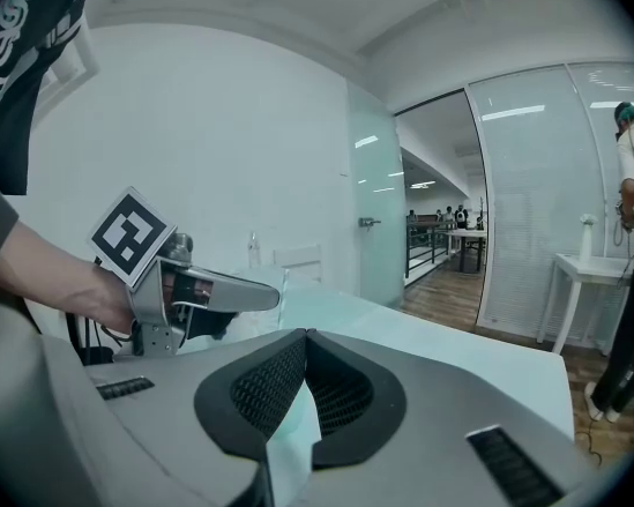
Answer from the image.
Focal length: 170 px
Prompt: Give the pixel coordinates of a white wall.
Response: <226, 153>

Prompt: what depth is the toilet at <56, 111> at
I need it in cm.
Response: There isn't a toilet in this view.

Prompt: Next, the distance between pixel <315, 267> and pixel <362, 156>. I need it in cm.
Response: approximately 100.3 centimetres

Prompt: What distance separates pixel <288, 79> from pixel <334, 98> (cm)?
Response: approximately 45.2 centimetres

